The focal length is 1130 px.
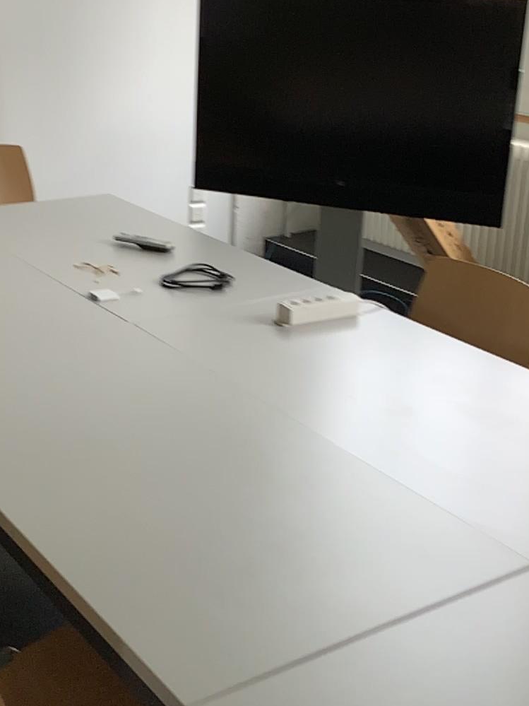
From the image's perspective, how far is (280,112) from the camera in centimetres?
444

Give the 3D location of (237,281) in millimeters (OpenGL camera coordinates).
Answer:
(-70, 183, -2884)

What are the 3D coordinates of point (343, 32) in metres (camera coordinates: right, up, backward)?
(0.30, 1.23, -4.26)

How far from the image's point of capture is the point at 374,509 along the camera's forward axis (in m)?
1.79

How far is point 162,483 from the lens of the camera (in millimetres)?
1836

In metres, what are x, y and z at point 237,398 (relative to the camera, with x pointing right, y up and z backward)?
(-0.05, -0.09, -2.18)

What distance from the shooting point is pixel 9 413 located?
205cm

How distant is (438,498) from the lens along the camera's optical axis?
1835 millimetres

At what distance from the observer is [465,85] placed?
164 inches

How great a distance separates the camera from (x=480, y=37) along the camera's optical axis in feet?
13.5

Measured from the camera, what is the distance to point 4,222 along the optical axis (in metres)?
3.28

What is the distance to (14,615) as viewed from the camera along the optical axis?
2687mm

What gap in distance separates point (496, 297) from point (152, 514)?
4.28ft
